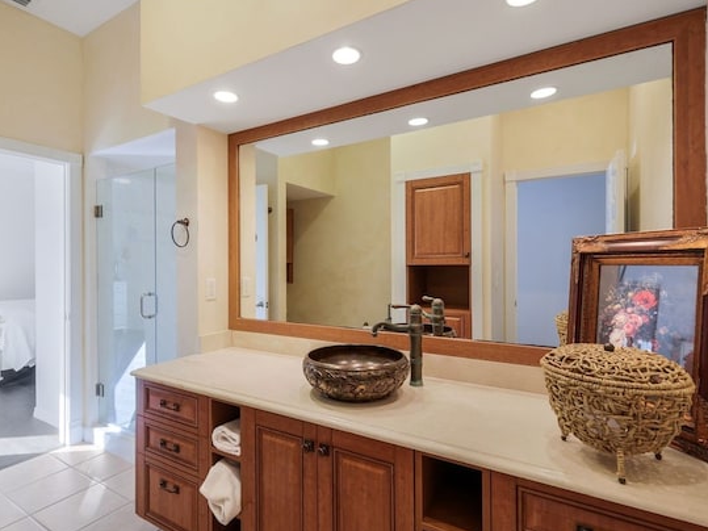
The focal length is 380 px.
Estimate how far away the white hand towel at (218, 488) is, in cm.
148.8
